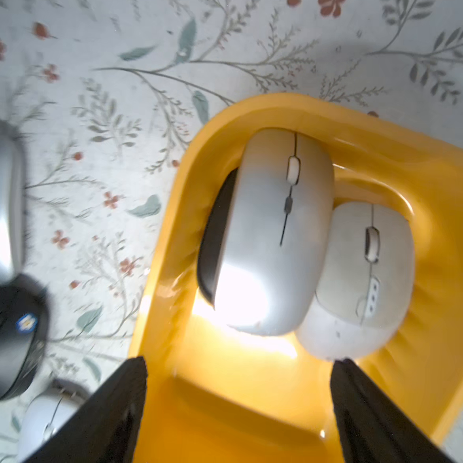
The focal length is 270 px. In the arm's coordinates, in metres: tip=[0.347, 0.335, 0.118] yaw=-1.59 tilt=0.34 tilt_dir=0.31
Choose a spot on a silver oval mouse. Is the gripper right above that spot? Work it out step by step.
Silver oval mouse: pixel (271, 235)
Spot straight below the gripper: (254, 305)
Offset right in the image: about 0.009 m
Offset up in the image: about 0.037 m
Image right, in the arm's axes = (cos(yaw), sin(yaw)) = (cos(-1.59), sin(-1.59)) = (-0.019, -1.000)
Image up, in the arm's axes = (-sin(yaw), cos(yaw)) = (1.000, -0.019)
Move = offset right * image right + offset up * image up = 0.009 * (-0.019, -1.000) + 0.037 * (1.000, -0.019) = (0.037, -0.010) m
New position = tip + move = (0.347, 0.335) + (0.037, -0.010) = (0.384, 0.325) m
Length of the move = sqrt(0.037^2 + (-0.010)^2) = 0.038 m
Lined up (within 0.02 m)? 0.038 >= 0.02, so no
